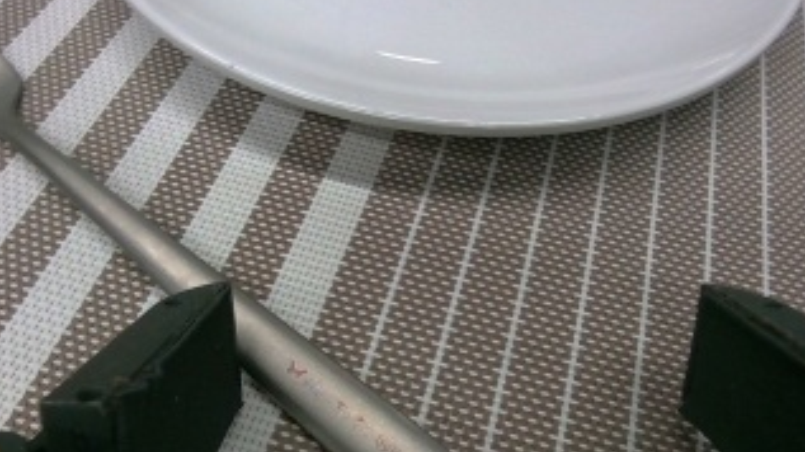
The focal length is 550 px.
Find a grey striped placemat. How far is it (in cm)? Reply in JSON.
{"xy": [488, 267], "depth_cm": 11.7}
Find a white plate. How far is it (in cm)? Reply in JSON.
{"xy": [440, 52], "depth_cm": 14.1}
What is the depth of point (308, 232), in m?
0.119
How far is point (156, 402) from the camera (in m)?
0.064
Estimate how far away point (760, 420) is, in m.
0.074
